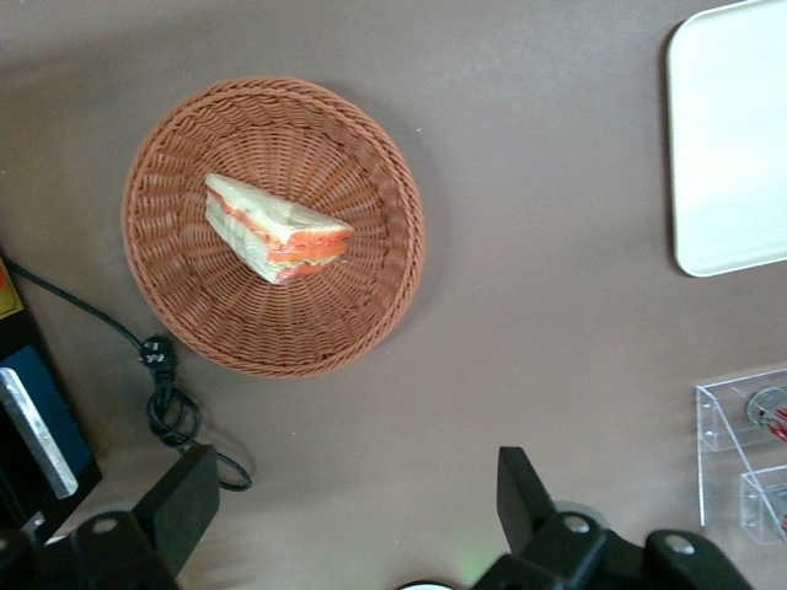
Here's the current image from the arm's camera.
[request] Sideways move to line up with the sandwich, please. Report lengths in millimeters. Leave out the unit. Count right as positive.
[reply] -86
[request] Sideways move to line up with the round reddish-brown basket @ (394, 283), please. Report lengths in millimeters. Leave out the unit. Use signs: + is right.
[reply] 11
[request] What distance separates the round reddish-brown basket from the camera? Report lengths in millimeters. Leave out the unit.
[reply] 490
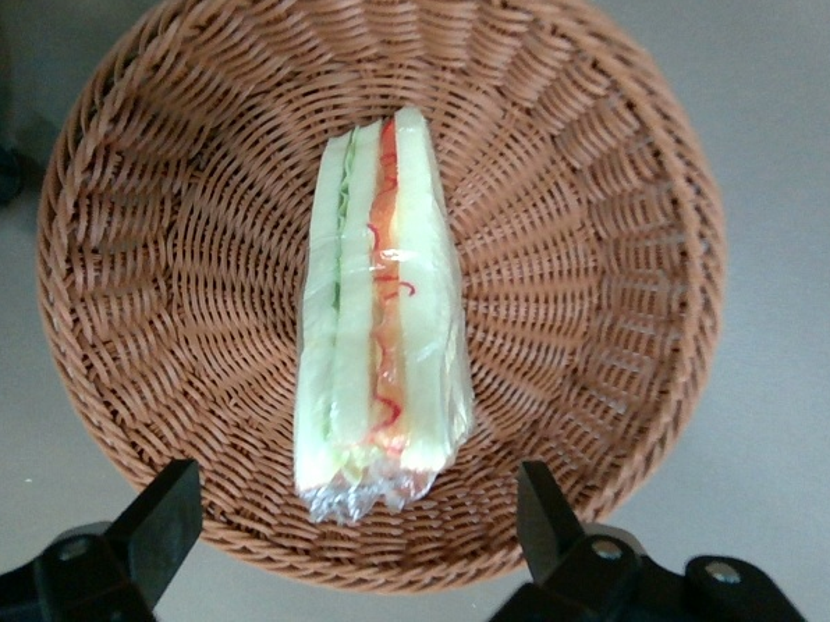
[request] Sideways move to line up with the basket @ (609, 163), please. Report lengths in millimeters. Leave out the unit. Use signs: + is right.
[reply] 102
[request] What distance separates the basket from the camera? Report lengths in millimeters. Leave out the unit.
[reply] 233
